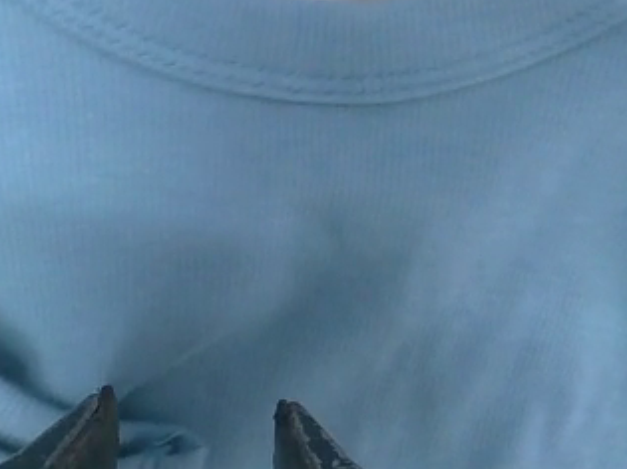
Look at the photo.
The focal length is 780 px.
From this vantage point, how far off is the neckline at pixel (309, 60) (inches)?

about 6.0 inches

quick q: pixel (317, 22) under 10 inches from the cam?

yes

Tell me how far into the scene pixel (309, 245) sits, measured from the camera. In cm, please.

about 16.3 centimeters

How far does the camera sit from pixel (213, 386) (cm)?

about 16.5 centimeters

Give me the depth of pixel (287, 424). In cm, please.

about 12.7 centimeters

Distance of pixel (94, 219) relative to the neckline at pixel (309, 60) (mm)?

about 51 millimeters

